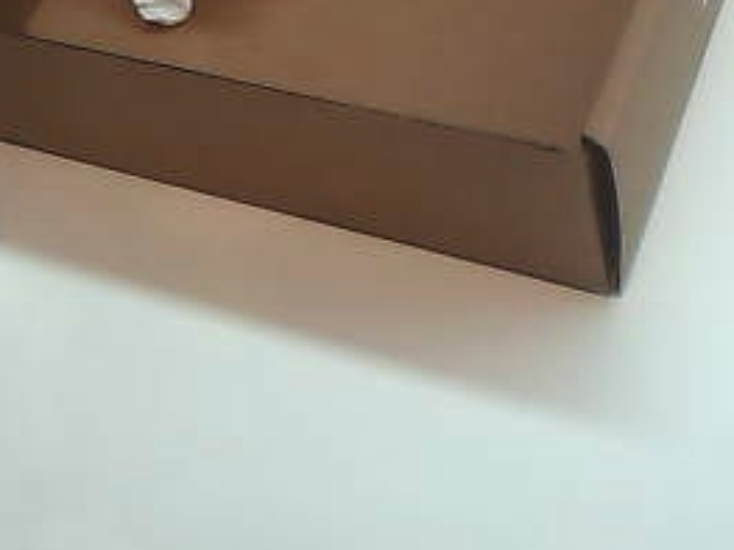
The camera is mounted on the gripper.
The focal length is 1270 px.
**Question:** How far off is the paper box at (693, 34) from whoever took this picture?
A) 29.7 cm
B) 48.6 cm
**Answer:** A

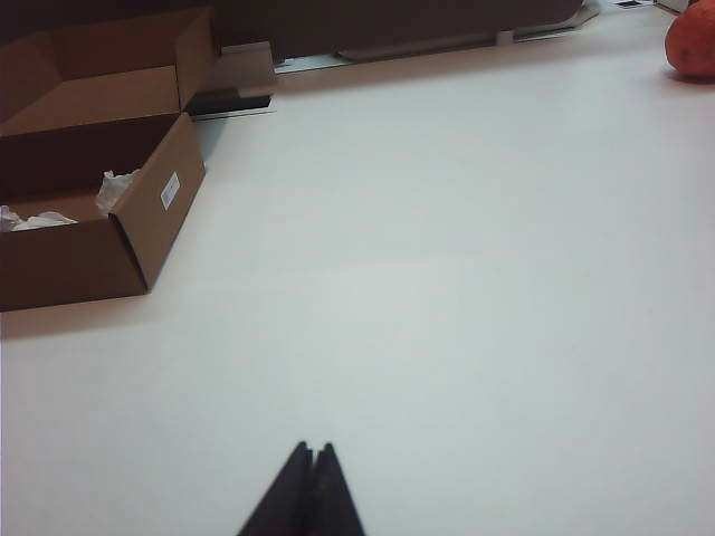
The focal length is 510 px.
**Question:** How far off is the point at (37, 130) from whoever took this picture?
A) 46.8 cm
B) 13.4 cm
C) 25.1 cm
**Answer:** A

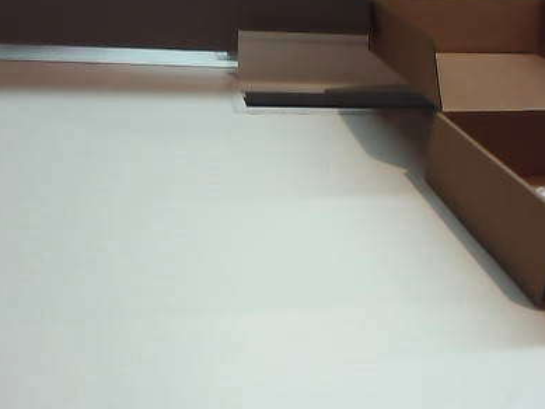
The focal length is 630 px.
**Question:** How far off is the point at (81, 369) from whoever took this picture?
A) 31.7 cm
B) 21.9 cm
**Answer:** A

